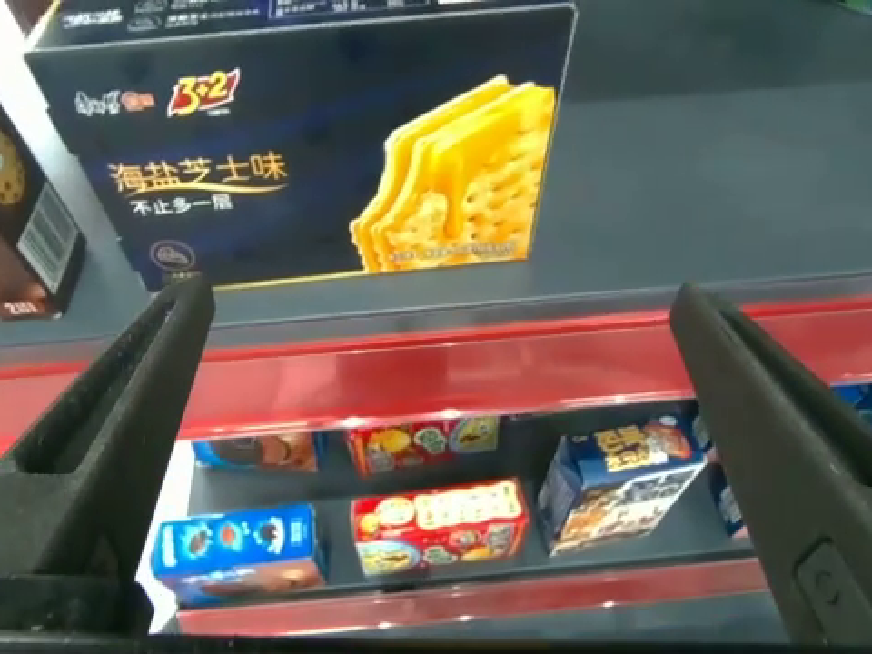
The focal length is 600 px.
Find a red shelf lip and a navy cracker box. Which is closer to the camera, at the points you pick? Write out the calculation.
Red shelf lip: pixel (585, 591), depth ≈ 52.9 cm
Navy cracker box: pixel (307, 137), depth ≈ 18.3 cm
Comparison: 18.3 < 52.9
Closer to the camera: navy cracker box
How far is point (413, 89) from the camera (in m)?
0.174
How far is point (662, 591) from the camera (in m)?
0.535
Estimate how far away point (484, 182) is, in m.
0.203
